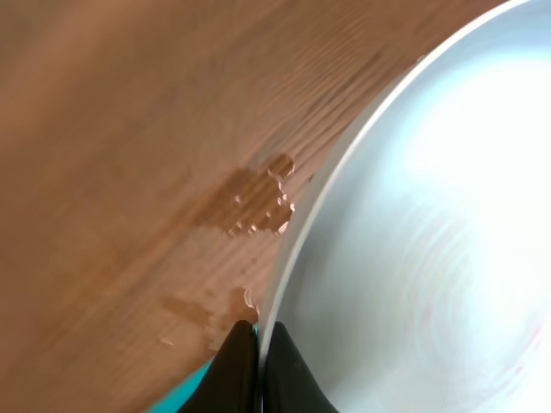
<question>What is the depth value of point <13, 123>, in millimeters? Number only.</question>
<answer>358</answer>
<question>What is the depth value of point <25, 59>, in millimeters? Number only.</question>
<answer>369</answer>
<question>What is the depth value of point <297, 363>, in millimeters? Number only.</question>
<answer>71</answer>
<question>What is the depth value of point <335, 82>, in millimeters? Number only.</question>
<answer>309</answer>
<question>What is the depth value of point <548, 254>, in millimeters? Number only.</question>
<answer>143</answer>
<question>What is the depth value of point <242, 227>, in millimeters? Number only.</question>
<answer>302</answer>
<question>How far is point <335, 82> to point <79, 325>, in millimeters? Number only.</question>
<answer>299</answer>
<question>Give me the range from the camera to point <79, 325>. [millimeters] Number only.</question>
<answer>312</answer>
